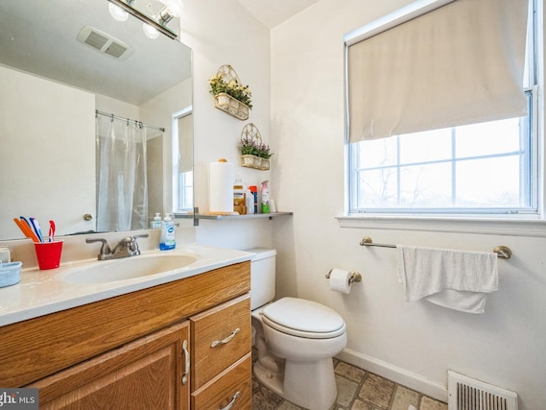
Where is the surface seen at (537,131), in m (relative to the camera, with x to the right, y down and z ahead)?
(1.20, -0.33, 0.99)

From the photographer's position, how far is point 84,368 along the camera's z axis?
545 mm

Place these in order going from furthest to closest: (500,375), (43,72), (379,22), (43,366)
(379,22)
(500,375)
(43,72)
(43,366)

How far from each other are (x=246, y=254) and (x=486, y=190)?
1.25m

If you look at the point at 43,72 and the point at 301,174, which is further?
the point at 301,174

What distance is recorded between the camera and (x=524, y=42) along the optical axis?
3.28 feet

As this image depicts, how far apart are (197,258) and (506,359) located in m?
1.50

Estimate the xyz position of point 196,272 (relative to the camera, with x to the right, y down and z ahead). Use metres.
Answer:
(-0.25, 0.22, 0.76)

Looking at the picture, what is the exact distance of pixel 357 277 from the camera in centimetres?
139

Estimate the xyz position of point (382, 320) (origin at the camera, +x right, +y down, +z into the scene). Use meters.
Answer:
(0.66, 0.69, 1.34)

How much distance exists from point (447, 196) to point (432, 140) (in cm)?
33

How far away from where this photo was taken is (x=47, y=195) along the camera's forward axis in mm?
873

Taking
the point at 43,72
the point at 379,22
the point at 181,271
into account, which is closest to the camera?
the point at 181,271

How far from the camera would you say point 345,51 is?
149 centimetres

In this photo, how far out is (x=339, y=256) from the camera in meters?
1.48

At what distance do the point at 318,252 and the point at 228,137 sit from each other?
0.99 metres

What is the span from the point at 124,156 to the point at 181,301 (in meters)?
0.76

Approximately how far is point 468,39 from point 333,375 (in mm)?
1869

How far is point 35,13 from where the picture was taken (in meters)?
0.87

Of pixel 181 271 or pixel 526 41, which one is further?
pixel 526 41

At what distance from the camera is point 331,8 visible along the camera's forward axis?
1.51 meters

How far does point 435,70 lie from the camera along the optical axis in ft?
3.92

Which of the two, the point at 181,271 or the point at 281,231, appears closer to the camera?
the point at 181,271
